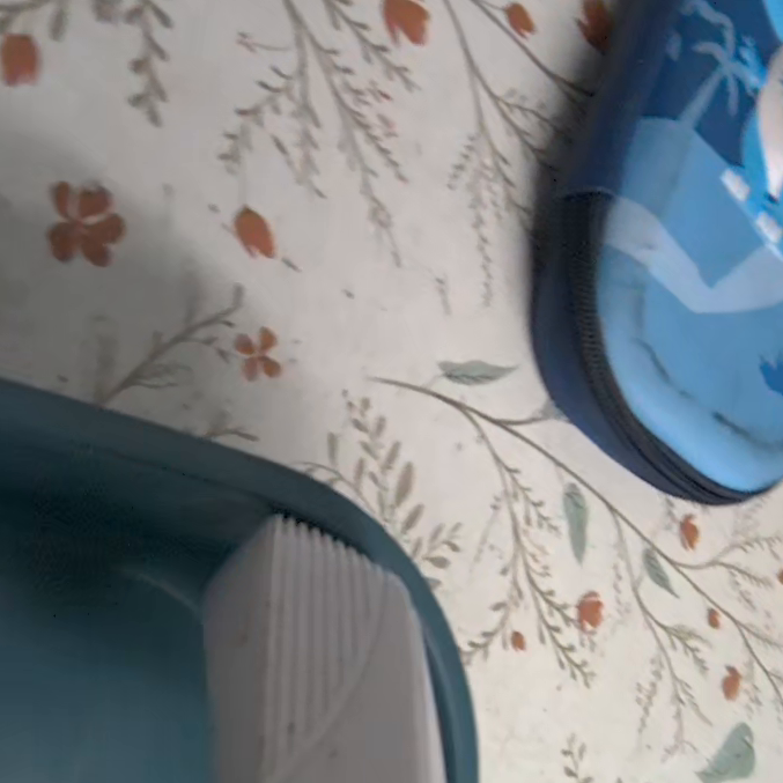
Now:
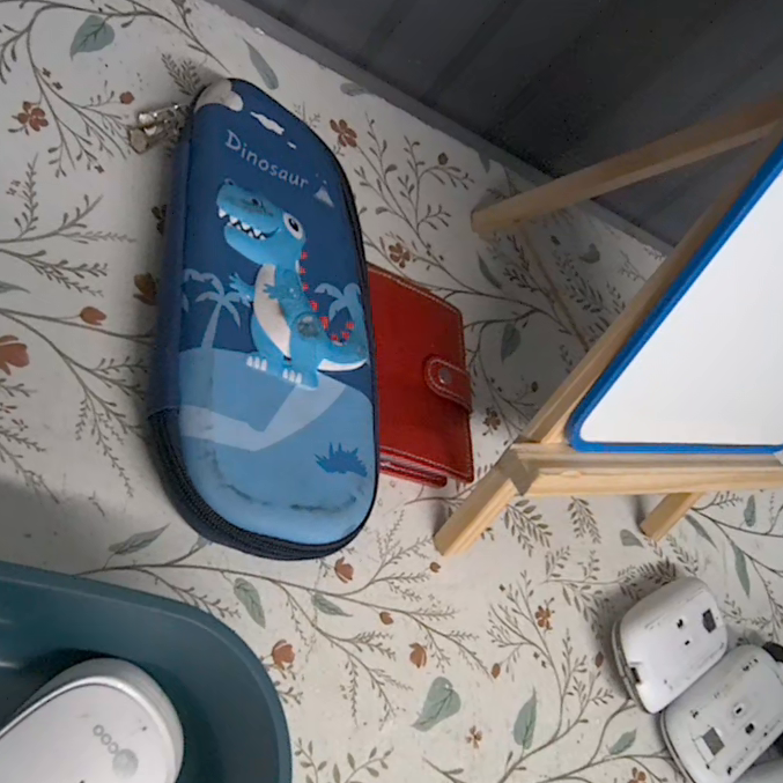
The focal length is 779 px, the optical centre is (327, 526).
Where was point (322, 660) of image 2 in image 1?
[629, 641]
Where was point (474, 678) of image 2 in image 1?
[778, 741]
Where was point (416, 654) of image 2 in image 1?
[730, 681]
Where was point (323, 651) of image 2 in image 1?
[634, 629]
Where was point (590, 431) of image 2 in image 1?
out of view
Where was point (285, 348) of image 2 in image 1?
[775, 181]
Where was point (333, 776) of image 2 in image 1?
out of view
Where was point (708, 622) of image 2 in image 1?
out of view
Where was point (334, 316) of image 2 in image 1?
out of view
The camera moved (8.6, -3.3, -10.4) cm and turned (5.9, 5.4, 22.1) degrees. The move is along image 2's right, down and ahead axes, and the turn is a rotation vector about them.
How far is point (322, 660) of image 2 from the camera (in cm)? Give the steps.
Match in image 1: (629, 641)
Lens distortion: small
Corrected for the turn = (629, 641) rotated by (-5.9, -5.4, -22.1) degrees = (588, 610)
Shift in x = 588 - 322 = 266 px
Pixels from centre = 588 - 327 = 261 px
Depth = (focal length * move right - pixels from centre * move ahead) / shift = (779 * 8.6 - 261 * (-10.4)) / 266 = (6699.4 - (-2714.4)) / 266 = 9413.8 / 266 = 35.4 cm
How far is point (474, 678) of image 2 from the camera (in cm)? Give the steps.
Match in image 1: (778, 741)
Lens distortion: small, but non-square pixels can throw off triangulation
Estimated depth ≈ 40.3 cm
